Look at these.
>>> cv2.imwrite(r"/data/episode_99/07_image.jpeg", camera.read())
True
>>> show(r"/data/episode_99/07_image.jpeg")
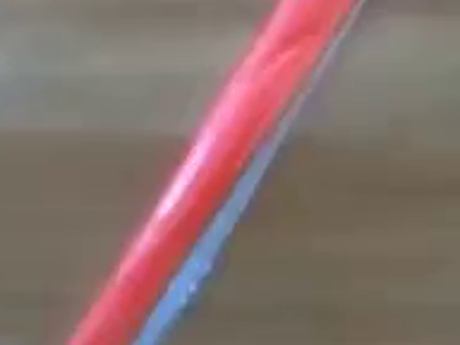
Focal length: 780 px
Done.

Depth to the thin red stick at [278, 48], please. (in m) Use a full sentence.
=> The camera sees the thin red stick at [278, 48] at a depth of 0.110m.
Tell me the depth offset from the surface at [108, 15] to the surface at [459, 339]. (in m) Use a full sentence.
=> The distance from the camera to the surface at [459, 339] minus the distance to the surface at [108, 15] comes out to 0.023m.
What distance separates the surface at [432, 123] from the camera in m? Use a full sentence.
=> The camera sees the surface at [432, 123] at a depth of 0.116m.
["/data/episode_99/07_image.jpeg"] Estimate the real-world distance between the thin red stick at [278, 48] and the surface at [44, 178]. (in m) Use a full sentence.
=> A straight line from the thin red stick at [278, 48] to the surface at [44, 178] would be 0.037m long.
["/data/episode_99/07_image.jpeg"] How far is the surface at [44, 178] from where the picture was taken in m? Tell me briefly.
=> The surface at [44, 178] lies at roughly 0.108m from the camera.
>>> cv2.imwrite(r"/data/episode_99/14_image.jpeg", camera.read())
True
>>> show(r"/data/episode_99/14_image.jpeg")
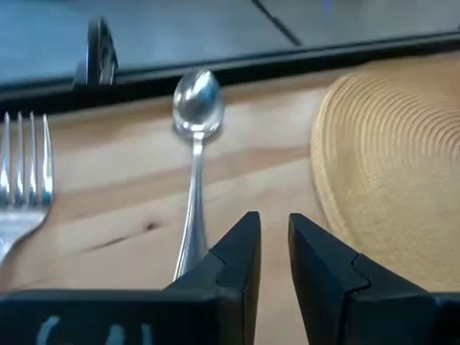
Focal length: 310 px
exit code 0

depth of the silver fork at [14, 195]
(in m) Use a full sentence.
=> From the viewpoint of this photo, the silver fork at [14, 195] is 0.198m away.
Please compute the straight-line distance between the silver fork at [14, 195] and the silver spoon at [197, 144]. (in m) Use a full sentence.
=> Taking depth into account, the silver fork at [14, 195] and the silver spoon at [197, 144] are 0.123m apart.
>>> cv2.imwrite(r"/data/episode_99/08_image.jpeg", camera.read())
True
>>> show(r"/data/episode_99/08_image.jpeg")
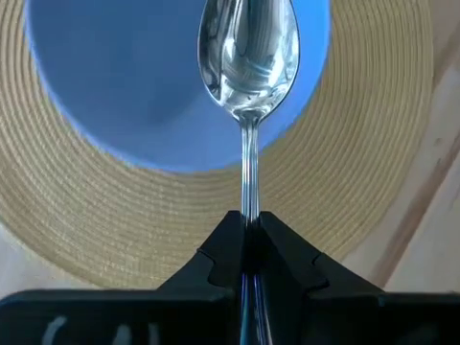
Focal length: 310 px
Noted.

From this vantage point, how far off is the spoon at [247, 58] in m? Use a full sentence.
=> Looking through the camera, the spoon at [247, 58] is about 0.113m away.
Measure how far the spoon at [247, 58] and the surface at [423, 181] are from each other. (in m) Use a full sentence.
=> In the real scene, the spoon at [247, 58] and the surface at [423, 181] are separated by 0.228m, point to point.
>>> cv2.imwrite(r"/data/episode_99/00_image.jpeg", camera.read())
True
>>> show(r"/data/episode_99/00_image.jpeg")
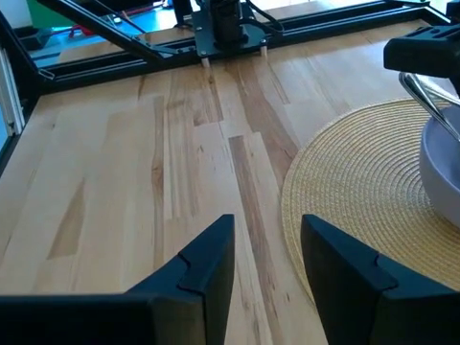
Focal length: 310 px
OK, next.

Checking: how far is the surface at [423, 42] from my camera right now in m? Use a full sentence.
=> The distance from the camera to the surface at [423, 42] is 0.195m.
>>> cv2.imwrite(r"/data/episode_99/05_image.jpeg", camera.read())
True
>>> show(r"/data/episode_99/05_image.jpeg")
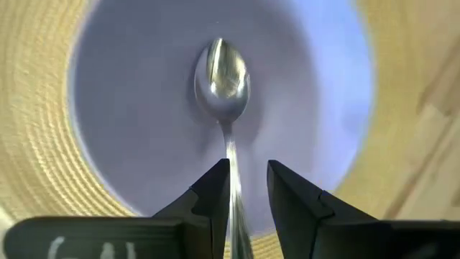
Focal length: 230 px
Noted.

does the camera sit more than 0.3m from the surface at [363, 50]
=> No.
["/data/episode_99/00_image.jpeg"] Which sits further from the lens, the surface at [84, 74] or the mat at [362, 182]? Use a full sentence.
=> Of the mat at [362, 182] and the surface at [84, 74], the more remote from the camera is the surface at [84, 74].
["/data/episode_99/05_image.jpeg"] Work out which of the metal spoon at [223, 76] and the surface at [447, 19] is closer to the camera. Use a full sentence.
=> From the camera's viewpoint, the closer of the metal spoon at [223, 76] and the surface at [447, 19] is the metal spoon at [223, 76].
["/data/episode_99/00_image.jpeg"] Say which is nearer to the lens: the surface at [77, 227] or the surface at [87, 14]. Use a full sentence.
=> Between the surface at [87, 14] and the surface at [77, 227], the nearer to the camera turns out to be the surface at [77, 227].
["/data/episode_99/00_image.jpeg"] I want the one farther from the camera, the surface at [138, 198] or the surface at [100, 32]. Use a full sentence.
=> Of the surface at [138, 198] and the surface at [100, 32], the one sitting further away is the surface at [100, 32].
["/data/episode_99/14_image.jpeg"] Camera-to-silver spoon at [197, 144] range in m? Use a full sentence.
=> Along the camera's viewing axis, the silver spoon at [197, 144] is 0.245m out.
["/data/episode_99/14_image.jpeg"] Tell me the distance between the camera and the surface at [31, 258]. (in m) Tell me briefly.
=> The surface at [31, 258] appears at a camera distance of 0.175m.
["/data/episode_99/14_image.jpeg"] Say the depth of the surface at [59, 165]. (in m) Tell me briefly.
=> The surface at [59, 165] lies at roughly 0.218m from the camera.
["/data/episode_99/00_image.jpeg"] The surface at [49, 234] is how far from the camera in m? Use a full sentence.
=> Seen from the camera, the surface at [49, 234] lies at a depth of 0.344m.
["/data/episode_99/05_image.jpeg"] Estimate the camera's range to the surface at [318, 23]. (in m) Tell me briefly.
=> The surface at [318, 23] is at a depth of 0.198m.
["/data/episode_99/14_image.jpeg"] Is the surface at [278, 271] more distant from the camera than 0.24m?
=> No.
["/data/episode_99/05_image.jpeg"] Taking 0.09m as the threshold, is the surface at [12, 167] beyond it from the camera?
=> Yes.
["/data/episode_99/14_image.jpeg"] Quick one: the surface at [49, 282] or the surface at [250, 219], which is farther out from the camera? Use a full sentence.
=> Between the surface at [49, 282] and the surface at [250, 219], the one that lies farther from the camera is the surface at [49, 282].
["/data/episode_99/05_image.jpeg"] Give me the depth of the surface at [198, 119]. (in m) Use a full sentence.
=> The image puts the surface at [198, 119] at a depth of 0.193m.
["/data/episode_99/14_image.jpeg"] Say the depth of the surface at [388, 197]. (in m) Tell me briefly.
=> The surface at [388, 197] lies at roughly 0.229m from the camera.
